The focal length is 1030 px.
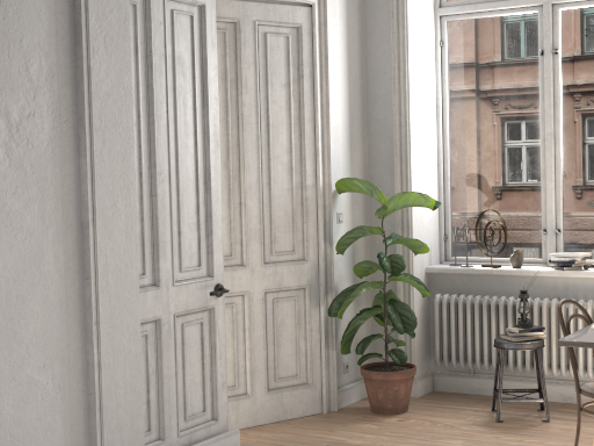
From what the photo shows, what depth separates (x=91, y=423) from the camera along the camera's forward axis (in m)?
5.21

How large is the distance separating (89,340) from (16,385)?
1.56 feet

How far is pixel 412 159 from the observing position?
7.50 metres

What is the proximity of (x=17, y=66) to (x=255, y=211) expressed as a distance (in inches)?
91.6

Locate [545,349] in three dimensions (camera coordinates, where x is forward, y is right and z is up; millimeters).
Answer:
(7102, 1735, -877)

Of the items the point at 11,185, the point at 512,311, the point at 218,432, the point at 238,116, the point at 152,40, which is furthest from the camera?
the point at 512,311

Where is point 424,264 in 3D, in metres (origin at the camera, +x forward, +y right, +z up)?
(7.66, 0.95, -0.31)

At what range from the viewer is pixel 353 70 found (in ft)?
24.6

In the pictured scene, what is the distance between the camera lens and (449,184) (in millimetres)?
7860

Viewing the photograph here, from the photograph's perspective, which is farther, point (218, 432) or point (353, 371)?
point (353, 371)

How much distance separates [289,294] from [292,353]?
408mm

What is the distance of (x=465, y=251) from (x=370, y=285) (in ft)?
3.70

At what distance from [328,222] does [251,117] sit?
939 mm

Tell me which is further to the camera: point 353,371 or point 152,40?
point 353,371

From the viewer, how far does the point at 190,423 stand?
5968mm

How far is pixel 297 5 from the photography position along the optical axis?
275 inches

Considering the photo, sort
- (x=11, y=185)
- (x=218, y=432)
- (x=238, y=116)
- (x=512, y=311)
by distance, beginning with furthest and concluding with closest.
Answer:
(x=512, y=311)
(x=238, y=116)
(x=218, y=432)
(x=11, y=185)

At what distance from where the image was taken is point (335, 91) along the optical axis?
7279mm

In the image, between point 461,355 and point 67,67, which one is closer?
point 67,67

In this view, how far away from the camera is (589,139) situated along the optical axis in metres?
7.27

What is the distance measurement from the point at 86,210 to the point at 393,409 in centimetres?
287

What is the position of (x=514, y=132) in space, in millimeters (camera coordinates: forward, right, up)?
(7571, 1616, 668)

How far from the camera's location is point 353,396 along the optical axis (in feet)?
24.4
